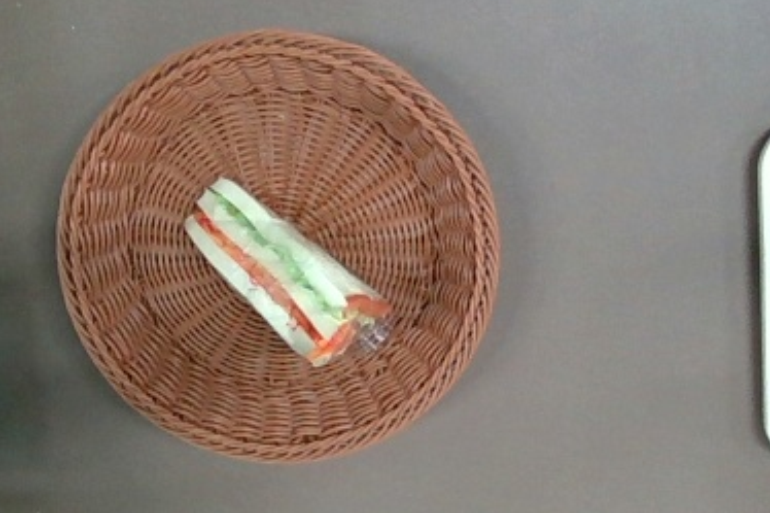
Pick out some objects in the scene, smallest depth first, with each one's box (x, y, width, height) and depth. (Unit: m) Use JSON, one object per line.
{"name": "wrapped sandwich", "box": [185, 179, 206, 188], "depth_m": 0.472}
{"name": "brown wicker basket", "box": [58, 31, 440, 430], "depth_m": 0.548}

